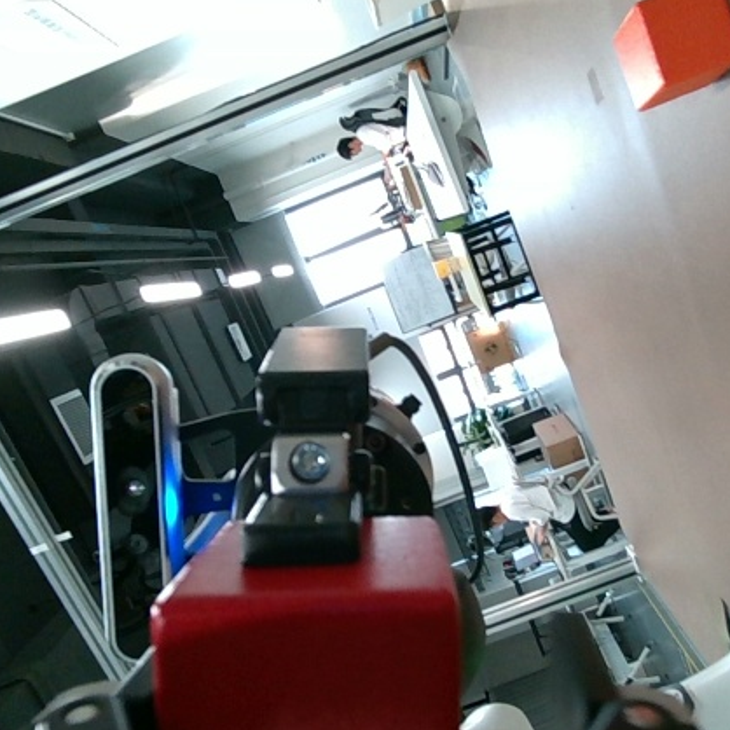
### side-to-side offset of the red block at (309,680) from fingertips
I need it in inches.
0.4 inches to the left

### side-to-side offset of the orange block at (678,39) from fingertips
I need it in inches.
5.8 inches to the right

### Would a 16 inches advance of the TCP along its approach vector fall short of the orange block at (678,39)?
no

